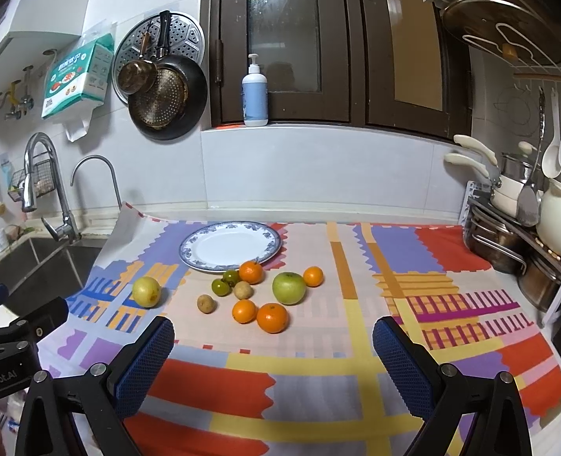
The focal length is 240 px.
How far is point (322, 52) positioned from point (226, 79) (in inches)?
10.11

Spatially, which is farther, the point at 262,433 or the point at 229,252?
the point at 229,252

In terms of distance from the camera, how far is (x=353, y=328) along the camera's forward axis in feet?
1.001

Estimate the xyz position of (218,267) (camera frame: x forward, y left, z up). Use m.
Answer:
(0.425, 0.113, -0.071)

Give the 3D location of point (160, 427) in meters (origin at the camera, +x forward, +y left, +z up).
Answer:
(0.161, 0.123, -0.202)

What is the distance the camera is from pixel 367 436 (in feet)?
0.525

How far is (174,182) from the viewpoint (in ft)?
1.962

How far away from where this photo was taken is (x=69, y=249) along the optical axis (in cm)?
55.5

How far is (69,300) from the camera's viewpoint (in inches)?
12.28

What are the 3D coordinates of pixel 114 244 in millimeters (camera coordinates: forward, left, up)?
(505, 416, -35)

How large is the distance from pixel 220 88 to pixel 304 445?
72.1 centimetres

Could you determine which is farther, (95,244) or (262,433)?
(95,244)

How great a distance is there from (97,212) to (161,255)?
41.0 cm

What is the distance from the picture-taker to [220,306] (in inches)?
13.71

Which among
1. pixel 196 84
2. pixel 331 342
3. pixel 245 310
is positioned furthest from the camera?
pixel 196 84

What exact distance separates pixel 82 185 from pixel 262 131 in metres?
0.637

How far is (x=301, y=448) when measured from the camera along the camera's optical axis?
0.155 meters

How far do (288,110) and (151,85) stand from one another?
0.348 m

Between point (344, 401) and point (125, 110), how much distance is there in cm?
77.7

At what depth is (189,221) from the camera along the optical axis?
0.621 metres

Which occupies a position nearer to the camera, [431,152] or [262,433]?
[262,433]

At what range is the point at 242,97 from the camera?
22.00 inches

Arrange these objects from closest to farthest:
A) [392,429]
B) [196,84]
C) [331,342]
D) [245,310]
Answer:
[392,429] < [331,342] < [245,310] < [196,84]
